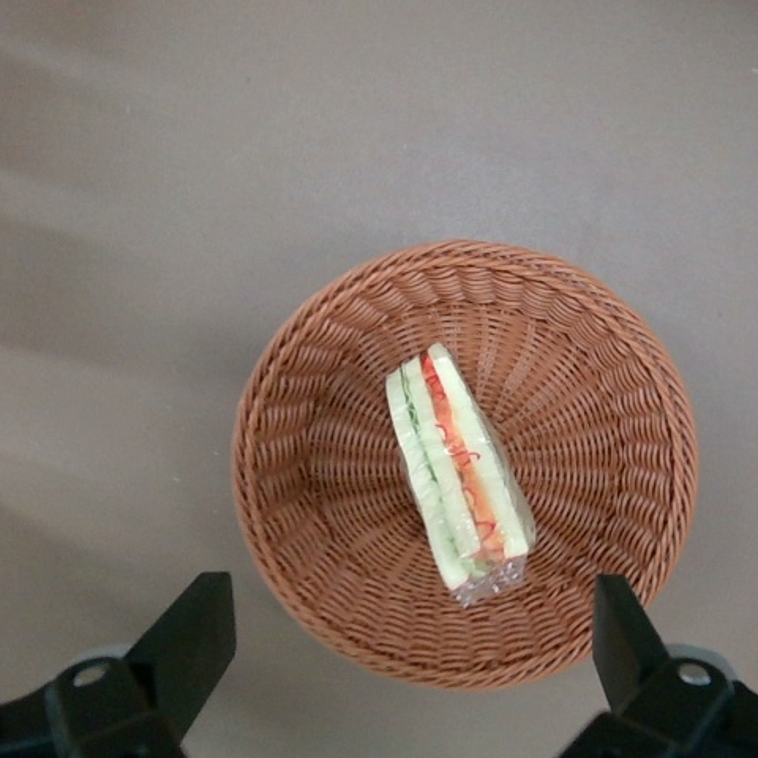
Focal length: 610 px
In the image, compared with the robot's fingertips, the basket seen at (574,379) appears higher.
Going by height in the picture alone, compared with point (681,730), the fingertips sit higher.
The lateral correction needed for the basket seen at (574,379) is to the right.
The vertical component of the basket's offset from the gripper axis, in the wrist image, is 15 millimeters up.
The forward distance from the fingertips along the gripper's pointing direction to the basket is 257 millimeters.
